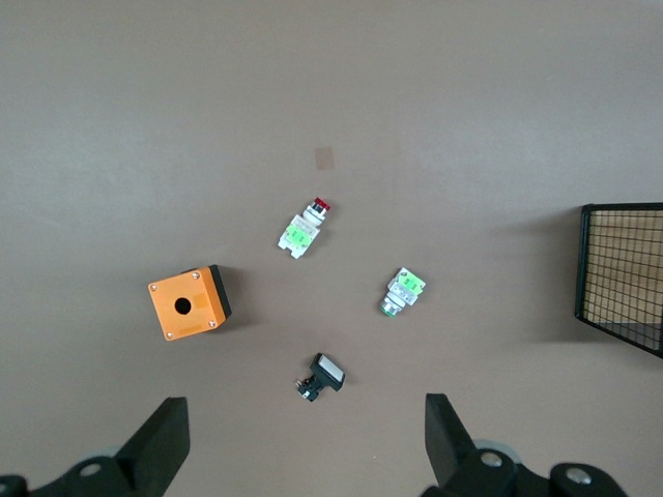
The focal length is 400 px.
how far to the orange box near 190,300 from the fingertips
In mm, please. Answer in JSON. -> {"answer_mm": 367}
